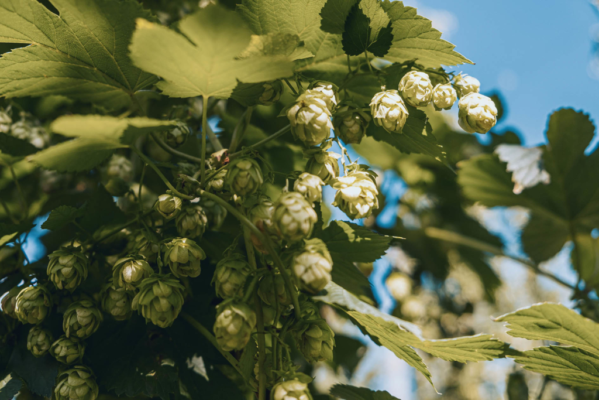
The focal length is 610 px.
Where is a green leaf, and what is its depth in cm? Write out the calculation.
Location: (202, 54)
Edges: (129, 47), (291, 64)
Size in pixels = sqrt((291 - 129)^2 + (64 - 47)^2) = 163 px
Actual size: about 9.0 cm
Depth = focal length * actual size / size in pixels = 610 * 9.0 / 163 = 33.7 cm
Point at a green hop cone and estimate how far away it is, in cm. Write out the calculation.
Location: (310, 118)
Edges: (310, 89), (310, 145)
Size in pixels = 145 - 89 = 56 px
Actual size: about 3.3 cm
Depth = focal length * actual size / size in pixels = 610 * 3.3 / 56 = 35.9 cm
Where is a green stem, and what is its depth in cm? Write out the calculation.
Location: (265, 243)
Edges: (201, 189), (300, 318)
Size in pixels = sqrt((300 - 201)^2 + (318 - 189)^2) = 163 px
Actual size: about 9.2 cm
Depth = focal length * actual size / size in pixels = 610 * 9.2 / 163 = 34.4 cm
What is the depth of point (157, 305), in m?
0.359
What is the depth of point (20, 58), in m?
0.406
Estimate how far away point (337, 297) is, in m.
0.441
